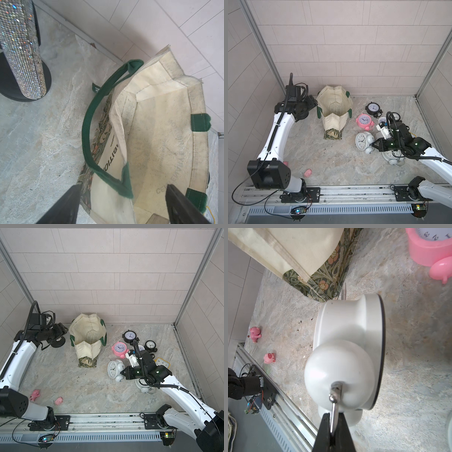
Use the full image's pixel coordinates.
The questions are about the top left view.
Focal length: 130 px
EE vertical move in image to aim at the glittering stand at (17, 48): up
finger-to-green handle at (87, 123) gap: 0.183 m
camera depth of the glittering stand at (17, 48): 0.135 m
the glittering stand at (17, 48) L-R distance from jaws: left 0.116 m
